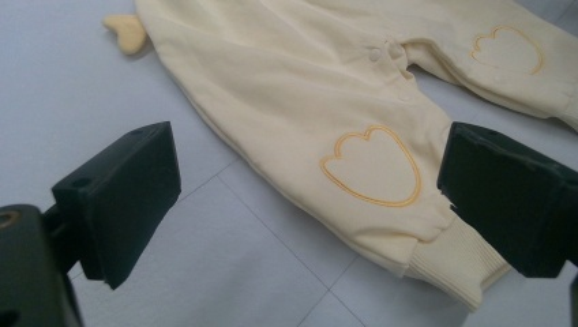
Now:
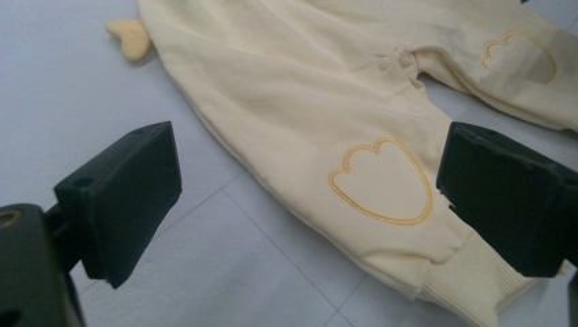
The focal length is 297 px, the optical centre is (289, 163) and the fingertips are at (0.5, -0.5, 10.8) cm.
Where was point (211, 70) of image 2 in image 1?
[206, 62]
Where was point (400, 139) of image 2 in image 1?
[389, 127]
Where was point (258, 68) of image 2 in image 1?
[252, 60]
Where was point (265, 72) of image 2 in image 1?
[258, 64]
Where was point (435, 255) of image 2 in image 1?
[422, 234]
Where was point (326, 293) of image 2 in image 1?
[317, 273]
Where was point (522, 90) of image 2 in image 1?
[510, 81]
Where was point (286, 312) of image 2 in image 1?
[279, 292]
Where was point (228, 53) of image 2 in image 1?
[222, 46]
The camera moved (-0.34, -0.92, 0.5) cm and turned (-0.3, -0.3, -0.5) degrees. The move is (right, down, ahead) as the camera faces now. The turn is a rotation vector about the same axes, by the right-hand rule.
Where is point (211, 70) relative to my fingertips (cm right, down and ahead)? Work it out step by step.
Same point in image 1: (206, 62)
Lens distortion: small, but there's too little parallax to triangulate reliably
Depth ≈ 20.4 cm
Right of the camera = (x − centre x) × depth ÷ focal length = (211 − 289) × 20.4 ÷ 297 = -5.4 cm
Down from the camera = (y − centre y) × depth ÷ focal length = (70 − 163) × 20.4 ÷ 297 = -6.4 cm
From the fingertips = (right, down, depth) − fingertips = (-5.4, -6.4, 20.4) − (0.5, -0.5, 10.8) = (-5.9, -5.9, 9.6) cm
Between the fingers? no
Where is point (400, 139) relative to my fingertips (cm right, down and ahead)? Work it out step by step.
Same point in image 1: (389, 127)
Lens distortion: small
With the camera's turn undone = (389, 127) rotated by (0.3, 0.3, 0.5) degrees = (391, 126)
Disparity in y = 126 − 139 = -13 px
Pixels from centre = 126 − 163 = -37 px
Depth = (focal length × move down − pixels from centre × move ahead) ÷ disparity = (297 × (-0.92) − (-37) × 0.5) ÷ (-13) = (-273.24 − (-18.5)) ÷ (-13) = -254.74 ÷ (-13) = 19.6 cm
Right of the camera = (x − centre x) × depth ÷ focal length = (400 − 289) × 19.6 ÷ 297 = 7.3 cm
Down from the camera = (y − centre y) × depth ÷ focal length = (139 − 163) × 19.6 ÷ 297 = -1.6 cm
From the fingertips = (right, down, depth) − fingertips = (7.3, -1.6, 19.6) − (0.5, -0.5, 10.8) = (6.8, -1.1, 8.8) cm
Between the fingers? no
